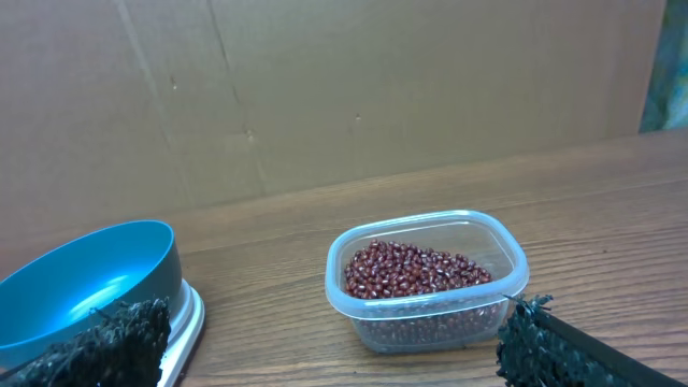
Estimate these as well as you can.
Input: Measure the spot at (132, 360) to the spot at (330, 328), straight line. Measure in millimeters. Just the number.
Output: 275
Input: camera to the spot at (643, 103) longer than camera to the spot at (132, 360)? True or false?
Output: true
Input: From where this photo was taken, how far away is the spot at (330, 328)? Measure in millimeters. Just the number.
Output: 336
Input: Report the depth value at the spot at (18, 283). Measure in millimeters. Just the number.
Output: 335
